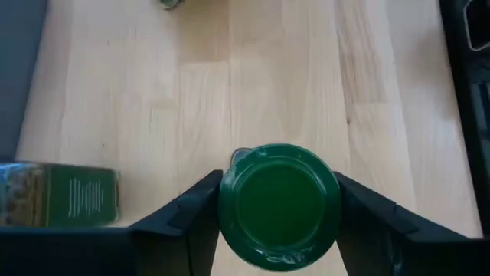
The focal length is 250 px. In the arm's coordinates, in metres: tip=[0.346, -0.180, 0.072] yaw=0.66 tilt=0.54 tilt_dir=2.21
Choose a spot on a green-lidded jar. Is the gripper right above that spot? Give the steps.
Green-lidded jar: pixel (279, 206)
Spot straight below the gripper: (269, 183)
Gap right in the image: about 0.000 m
Gap up in the image: about -0.008 m
Image right, in the arm's axes = (cos(yaw), sin(yaw)) = (cos(0.66), sin(0.66)) = (0.790, 0.613)
Image up, in the arm's axes = (-sin(yaw), cos(yaw)) = (-0.613, 0.790)
Move = gap right * image right + gap up * image up = 0.000 * (0.790, 0.613) + (-0.008) * (-0.613, 0.790) = (0.005, -0.006) m
Goal = tip + move = (0.346, -0.180) + (0.005, -0.006) = (0.351, -0.186) m
Distance to move = sqrt(0.005^2 + (-0.006)^2) = 0.008 m
Lined up (within 0.02 m)? 0.008 < 0.02, so yes
